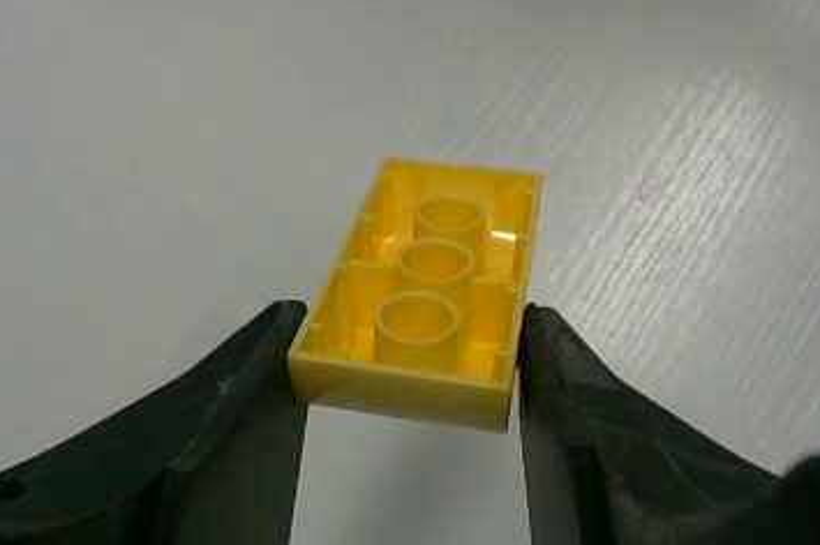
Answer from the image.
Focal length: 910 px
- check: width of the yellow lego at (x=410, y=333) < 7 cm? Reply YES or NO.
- YES
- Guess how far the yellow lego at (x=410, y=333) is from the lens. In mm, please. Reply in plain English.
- The estimated depth of the yellow lego at (x=410, y=333) from the camera is 140 mm.
